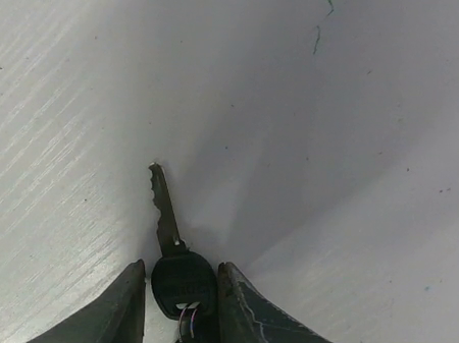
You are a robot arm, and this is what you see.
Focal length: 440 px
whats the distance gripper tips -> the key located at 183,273 0.2 cm.
